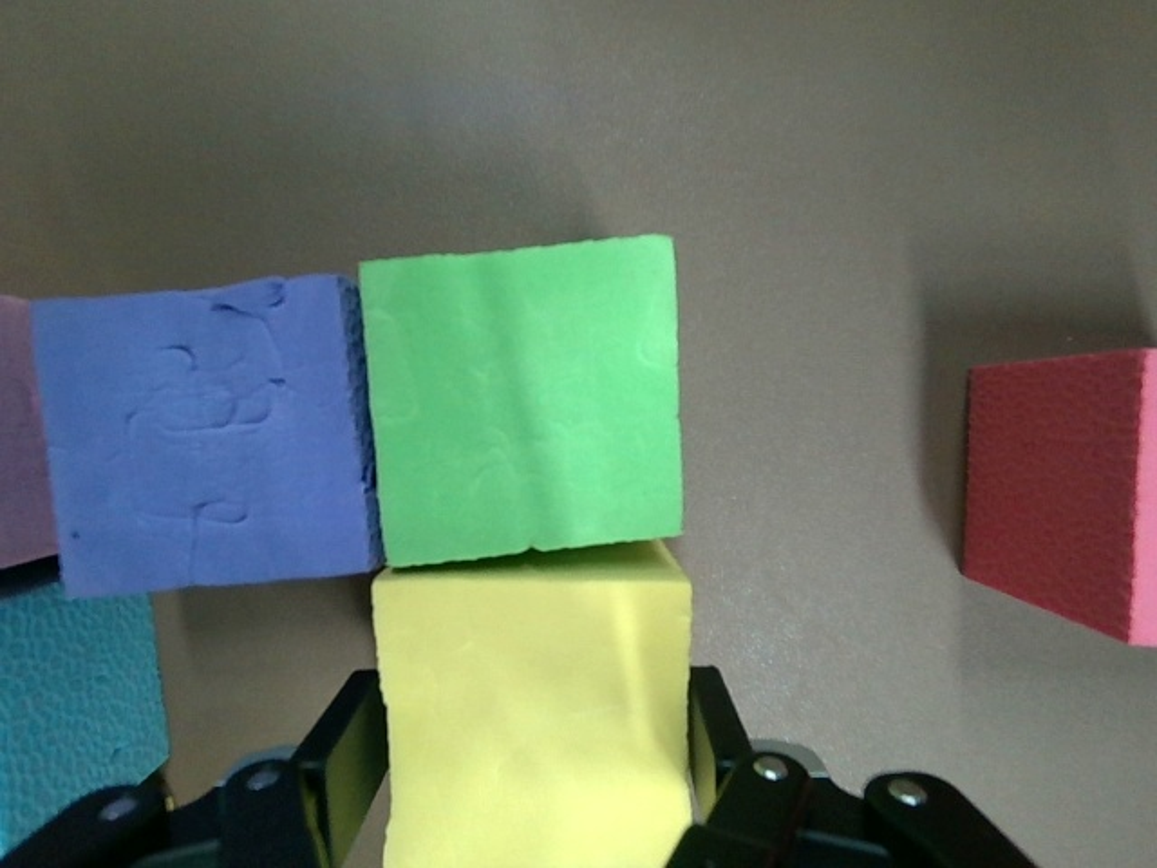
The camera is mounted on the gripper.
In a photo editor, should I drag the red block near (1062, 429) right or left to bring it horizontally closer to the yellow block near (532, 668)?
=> Left.
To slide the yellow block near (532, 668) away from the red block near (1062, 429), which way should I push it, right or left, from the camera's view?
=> Left.
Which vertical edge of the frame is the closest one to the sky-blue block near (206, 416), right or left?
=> Left.
